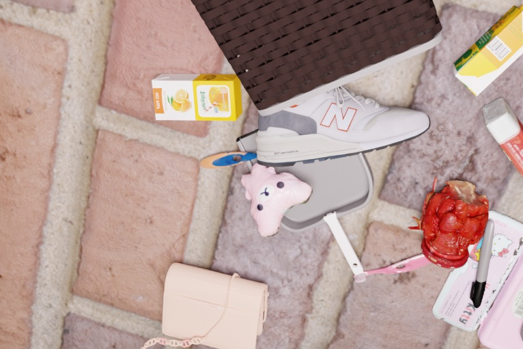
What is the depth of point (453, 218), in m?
0.837
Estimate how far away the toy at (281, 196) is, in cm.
89.1
